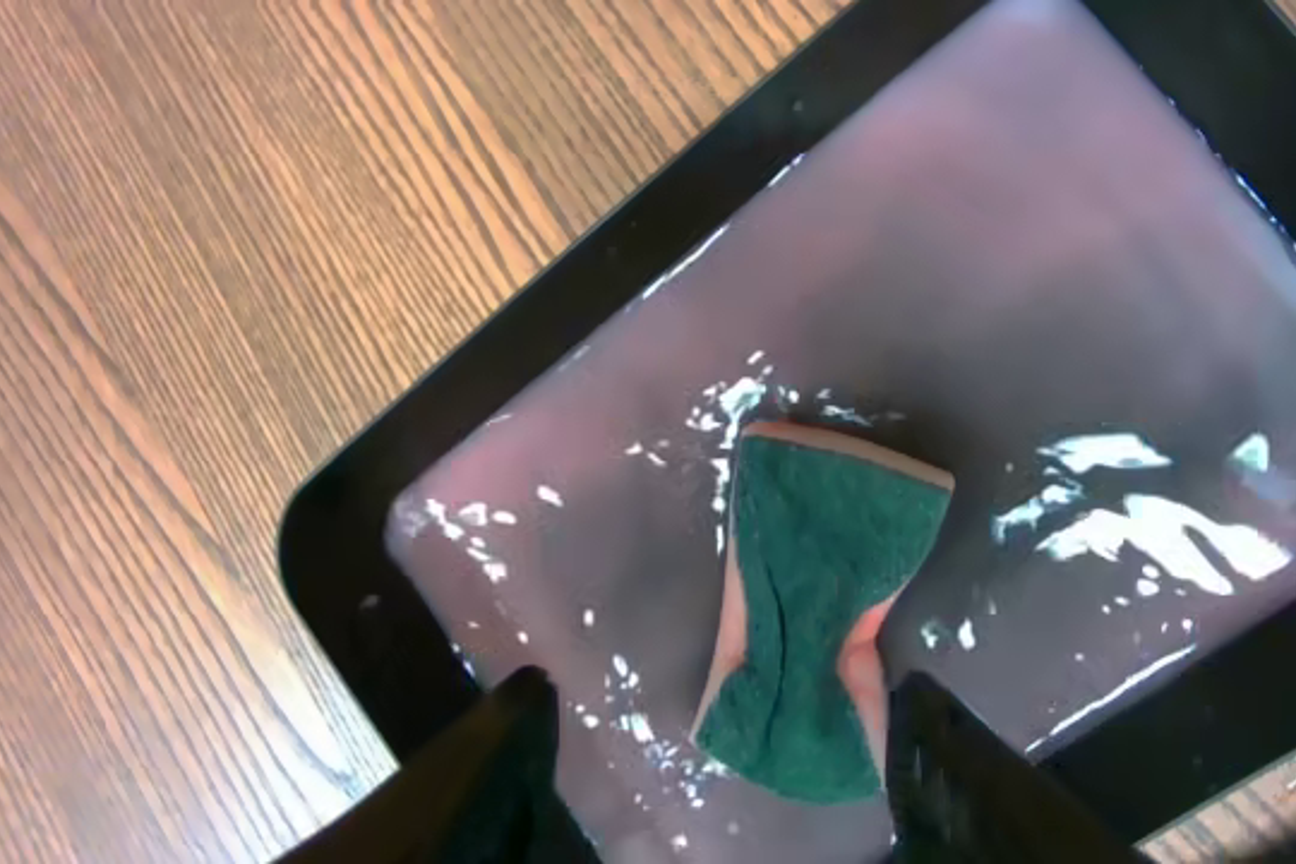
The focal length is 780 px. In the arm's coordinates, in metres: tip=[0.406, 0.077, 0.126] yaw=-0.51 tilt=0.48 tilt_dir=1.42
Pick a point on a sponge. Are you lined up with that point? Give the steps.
Sponge: pixel (841, 505)
Spot straight below the gripper: (792, 567)
Gap right in the image ≈ 0.012 m
Gap up in the image ≈ 0.016 m
Image right, in the arm's axes = (cos(yaw), sin(yaw)) = (cos(-0.51), sin(-0.51)) = (0.873, -0.488)
Image up, in the arm's axes = (-sin(yaw), cos(yaw)) = (0.488, 0.873)
Move = gap right · image right + gap up · image up = 0.012 · (0.873, -0.488) + 0.016 · (0.488, 0.873) = (0.018, 0.008) m
Target = tip + move = (0.406, 0.077) + (0.018, 0.008) = (0.424, 0.085) m
Distance to move = √(0.018² + 0.008²) = 0.01970 m
Lined up (within 0.02 m)? 0.01970 < 0.02, so yes
